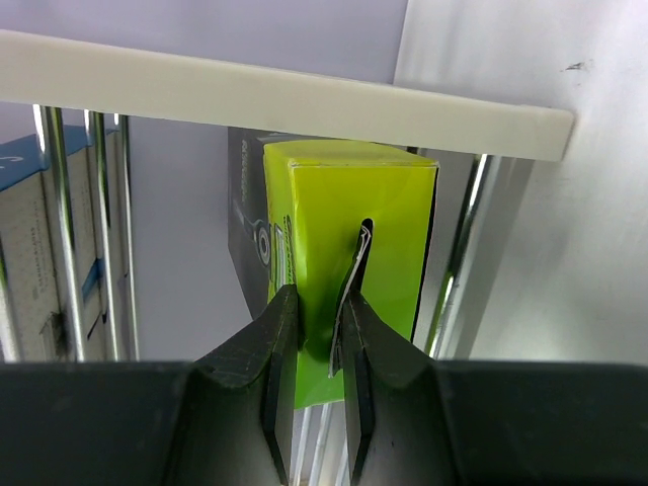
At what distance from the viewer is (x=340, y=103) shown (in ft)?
0.39

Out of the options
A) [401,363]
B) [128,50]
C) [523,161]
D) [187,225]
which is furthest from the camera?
[187,225]

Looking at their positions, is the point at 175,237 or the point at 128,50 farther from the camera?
the point at 175,237

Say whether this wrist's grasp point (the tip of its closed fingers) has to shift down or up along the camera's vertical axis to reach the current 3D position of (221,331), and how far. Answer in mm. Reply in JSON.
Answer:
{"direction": "down", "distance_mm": 63}

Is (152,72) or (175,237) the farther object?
(175,237)

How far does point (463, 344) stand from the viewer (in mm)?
194

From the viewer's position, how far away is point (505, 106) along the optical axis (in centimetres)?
12.9

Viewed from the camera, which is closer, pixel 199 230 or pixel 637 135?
pixel 637 135

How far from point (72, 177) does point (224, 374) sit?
170 mm

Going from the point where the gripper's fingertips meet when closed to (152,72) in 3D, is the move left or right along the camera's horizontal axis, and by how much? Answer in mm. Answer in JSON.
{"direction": "left", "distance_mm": 42}

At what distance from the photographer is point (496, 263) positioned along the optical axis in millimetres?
173

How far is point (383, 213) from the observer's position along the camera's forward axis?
13.2 centimetres

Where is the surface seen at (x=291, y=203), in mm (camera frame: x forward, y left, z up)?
(128, 10, 12)

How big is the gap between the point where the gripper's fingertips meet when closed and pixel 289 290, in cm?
1.3

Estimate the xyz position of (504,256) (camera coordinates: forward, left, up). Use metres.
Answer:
(0.169, -0.078, -0.006)

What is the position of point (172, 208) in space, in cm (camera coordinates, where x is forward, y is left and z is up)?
(31.0, 11.6, 2.6)

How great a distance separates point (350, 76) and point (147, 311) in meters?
0.25

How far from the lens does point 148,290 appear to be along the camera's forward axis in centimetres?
33.1

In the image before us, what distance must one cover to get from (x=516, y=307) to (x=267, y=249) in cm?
10.6

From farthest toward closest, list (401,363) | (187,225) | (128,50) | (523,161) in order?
(187,225), (523,161), (128,50), (401,363)

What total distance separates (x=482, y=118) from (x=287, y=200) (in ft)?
0.23

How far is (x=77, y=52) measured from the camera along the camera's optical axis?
0.10m

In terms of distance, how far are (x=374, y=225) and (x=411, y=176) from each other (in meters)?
0.02

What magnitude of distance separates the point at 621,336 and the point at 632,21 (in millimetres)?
95

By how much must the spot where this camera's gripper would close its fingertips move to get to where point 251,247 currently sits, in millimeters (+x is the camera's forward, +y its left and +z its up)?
(64, 35, 16)

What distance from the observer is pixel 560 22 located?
0.14m

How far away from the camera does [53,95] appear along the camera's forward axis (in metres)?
0.10
